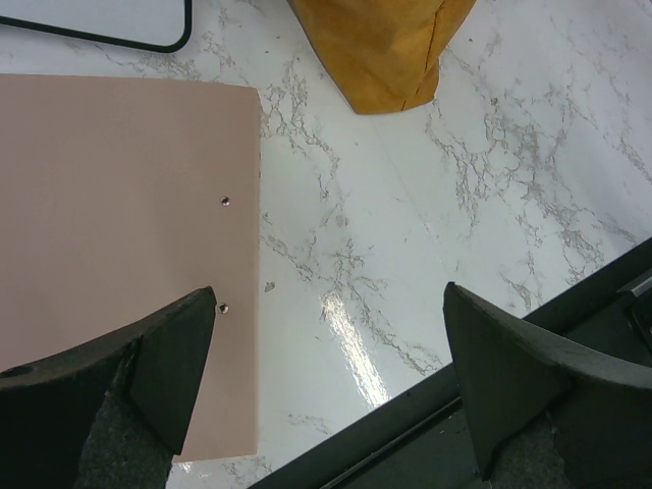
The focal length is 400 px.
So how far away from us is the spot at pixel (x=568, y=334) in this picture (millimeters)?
424 mm.
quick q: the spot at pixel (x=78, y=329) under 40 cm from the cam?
Yes.
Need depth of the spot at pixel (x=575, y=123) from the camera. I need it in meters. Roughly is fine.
0.49 m.
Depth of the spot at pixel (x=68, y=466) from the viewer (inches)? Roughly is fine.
3 in.
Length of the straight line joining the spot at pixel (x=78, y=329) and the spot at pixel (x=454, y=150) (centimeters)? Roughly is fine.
39 cm.
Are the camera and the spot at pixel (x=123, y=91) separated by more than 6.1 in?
Yes.
